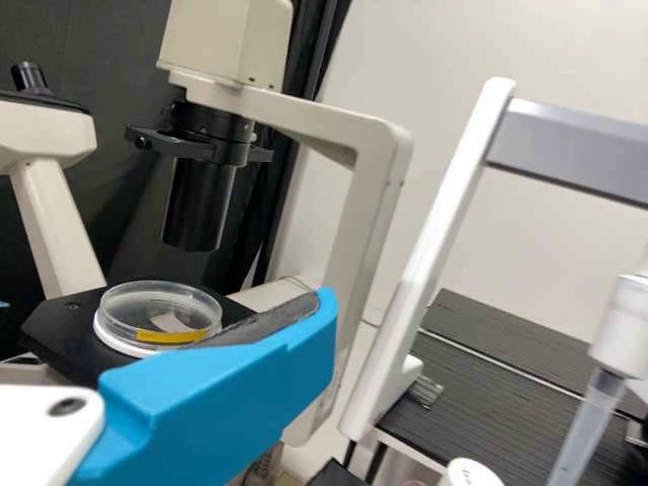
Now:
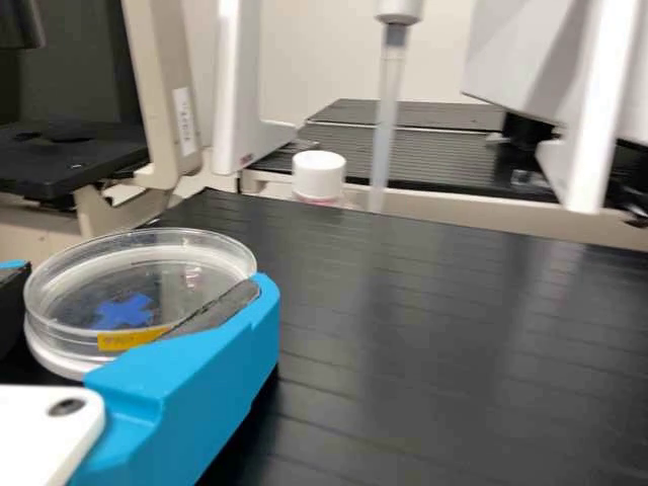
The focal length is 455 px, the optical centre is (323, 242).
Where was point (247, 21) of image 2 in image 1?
[427, 289]
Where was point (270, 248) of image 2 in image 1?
out of view
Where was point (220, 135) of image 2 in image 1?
[365, 396]
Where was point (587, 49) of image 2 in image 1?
out of view
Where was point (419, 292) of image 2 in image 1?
out of view
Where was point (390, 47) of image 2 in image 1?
[602, 393]
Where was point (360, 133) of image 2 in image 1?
[480, 372]
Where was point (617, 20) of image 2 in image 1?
out of view
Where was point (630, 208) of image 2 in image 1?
out of view
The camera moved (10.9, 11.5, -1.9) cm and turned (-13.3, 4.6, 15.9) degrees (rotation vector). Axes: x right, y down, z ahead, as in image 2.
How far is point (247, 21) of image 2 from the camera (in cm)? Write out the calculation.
Same point in image 1: (427, 289)
Lens distortion: small
With the camera's turn undone = (427, 289) rotated by (13.3, -4.6, -15.9) degrees = (385, 159)
Parallax in x = 385 − 247 = 138 px
Pixels from centre = 385 − 323 = 62 px
Depth = (focal length × move right − pixels from centre × move ahead) ÷ parallax = (455 × 10.9 − 62 × (-1.9)) ÷ 138 = (4959.5 − (-117.8)) ÷ 138 = 5077.3 ÷ 138 = 36.8 cm
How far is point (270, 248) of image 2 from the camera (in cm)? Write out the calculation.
Same point in image 1: out of view, so can't triangulate
Estimated depth ≈ 25.9 cm
